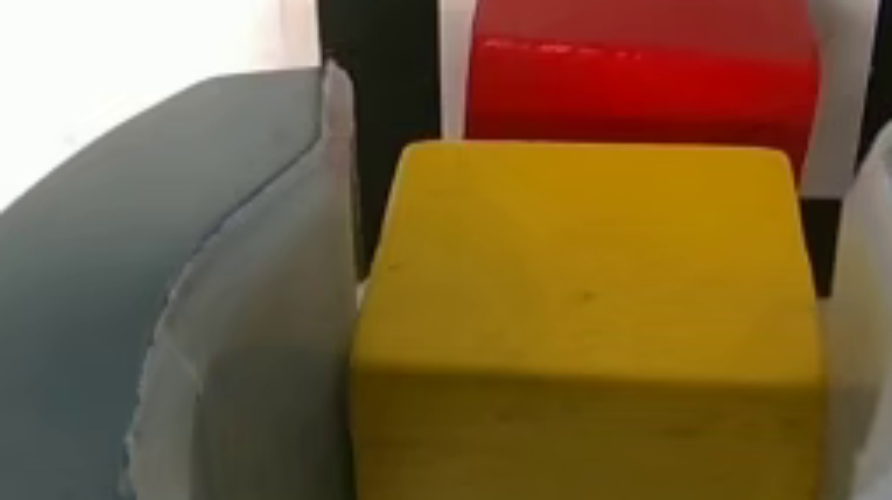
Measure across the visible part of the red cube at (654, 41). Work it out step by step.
True size ≈ 4.0 cm
Edges: (472, 21), (823, 61)
Apparent size = √((823 - 472)² + (61 - 21)²) = 353 px
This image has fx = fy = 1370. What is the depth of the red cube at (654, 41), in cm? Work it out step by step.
Distance from the camera = focal length × true size / apparent size = 1370 × 4.0 / 353 = 15.5 cm
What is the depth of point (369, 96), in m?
0.208
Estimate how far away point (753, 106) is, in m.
0.155
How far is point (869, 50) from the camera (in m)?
0.191
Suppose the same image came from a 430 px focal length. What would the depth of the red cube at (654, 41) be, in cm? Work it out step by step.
Distance from the camera = focal length × true size / apparent size = 430 × 4.0 / 353 = 4.9 cm
